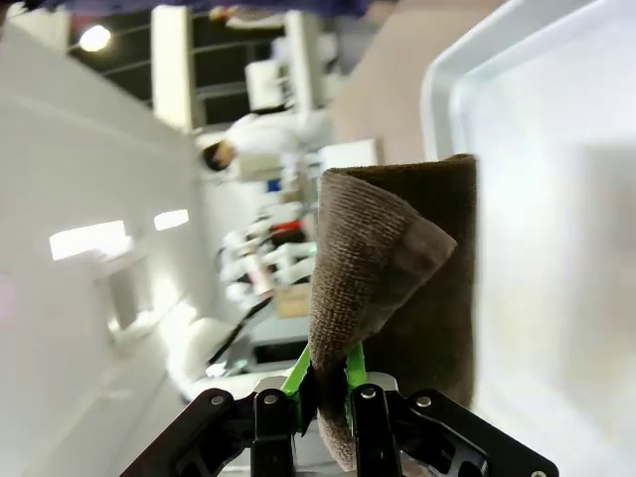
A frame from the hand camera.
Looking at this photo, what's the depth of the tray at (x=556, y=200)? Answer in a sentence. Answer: The camera is separated from the tray at (x=556, y=200) by 20cm.
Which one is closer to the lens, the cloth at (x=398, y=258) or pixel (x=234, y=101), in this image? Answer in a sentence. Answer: From the camera's viewpoint, the closer of the cloth at (x=398, y=258) and pixel (x=234, y=101) is the cloth at (x=398, y=258).
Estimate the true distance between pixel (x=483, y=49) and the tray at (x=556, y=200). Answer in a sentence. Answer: The straight-line distance between pixel (x=483, y=49) and the tray at (x=556, y=200) is 13cm.
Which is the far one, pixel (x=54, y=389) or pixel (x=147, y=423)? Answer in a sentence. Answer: Of pixel (x=54, y=389) and pixel (x=147, y=423), the one farther from the camera is pixel (x=147, y=423).
